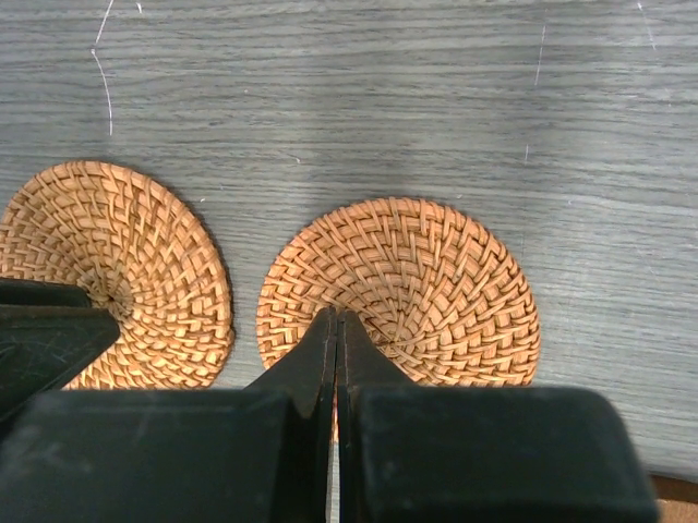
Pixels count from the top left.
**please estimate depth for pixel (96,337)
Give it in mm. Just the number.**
153

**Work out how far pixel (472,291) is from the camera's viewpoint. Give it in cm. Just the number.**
13.9

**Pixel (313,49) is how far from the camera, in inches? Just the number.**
5.3

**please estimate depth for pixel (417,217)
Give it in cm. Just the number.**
13.9

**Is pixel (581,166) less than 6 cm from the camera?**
No

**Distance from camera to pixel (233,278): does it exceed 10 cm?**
Yes

